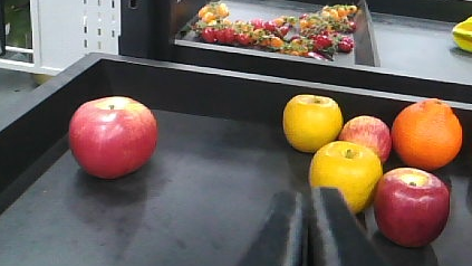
1. Moving rightward in the image from the fruit at (x=348, y=167), is the gripper heading away from or toward the red apple?
away from
2. If this photo were mirrored by mistake, on which side of the red apple would the fruit at (x=348, y=167) appear, left or right?
left
3. Discarding the one that sits higher in the picture, which of the fruit at (x=348, y=167) or the orange at (x=427, y=127) is kept?
the fruit
4. Would the left arm have the shorter reach to the orange at (x=427, y=127), if arms stood at the photo's left and right edges?
no
